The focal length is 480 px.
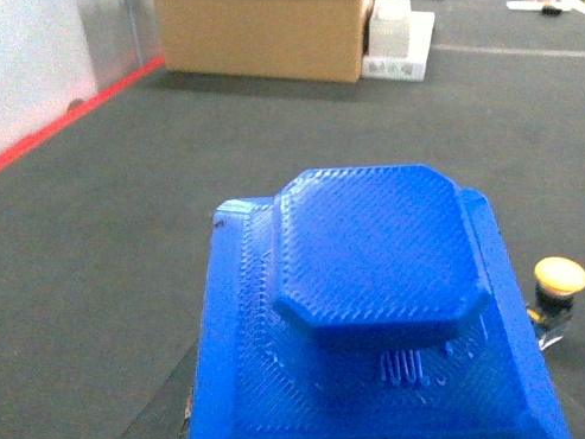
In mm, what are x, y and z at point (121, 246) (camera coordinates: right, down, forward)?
(-205, 32, 584)

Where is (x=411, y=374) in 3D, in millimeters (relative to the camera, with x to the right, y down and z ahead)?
(15, 20, 61)

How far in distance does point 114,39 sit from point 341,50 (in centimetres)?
51.0

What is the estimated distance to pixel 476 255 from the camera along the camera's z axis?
6.3 centimetres

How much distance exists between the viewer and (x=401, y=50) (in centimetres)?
106.0

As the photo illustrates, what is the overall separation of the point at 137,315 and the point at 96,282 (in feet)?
0.25

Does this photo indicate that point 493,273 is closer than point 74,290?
Yes

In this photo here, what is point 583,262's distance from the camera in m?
0.52

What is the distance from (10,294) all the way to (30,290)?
0.063 ft

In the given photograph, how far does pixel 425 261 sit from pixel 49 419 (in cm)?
41.7

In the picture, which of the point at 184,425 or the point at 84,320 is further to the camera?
the point at 84,320

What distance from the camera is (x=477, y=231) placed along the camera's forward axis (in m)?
0.07

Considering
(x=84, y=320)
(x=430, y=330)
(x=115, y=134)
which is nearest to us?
(x=430, y=330)

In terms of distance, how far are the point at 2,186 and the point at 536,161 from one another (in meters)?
0.81

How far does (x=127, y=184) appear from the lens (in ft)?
2.34

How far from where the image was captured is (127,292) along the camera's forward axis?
20.20 inches

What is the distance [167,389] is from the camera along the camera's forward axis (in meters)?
0.07

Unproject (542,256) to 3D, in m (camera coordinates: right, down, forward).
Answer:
(0.285, 0.043, 0.535)

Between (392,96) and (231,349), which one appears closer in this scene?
(231,349)

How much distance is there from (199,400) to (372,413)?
0.02 meters

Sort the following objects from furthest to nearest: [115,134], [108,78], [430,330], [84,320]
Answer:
[108,78] > [115,134] > [84,320] > [430,330]

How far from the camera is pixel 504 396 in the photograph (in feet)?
0.19

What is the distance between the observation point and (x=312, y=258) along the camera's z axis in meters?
0.06
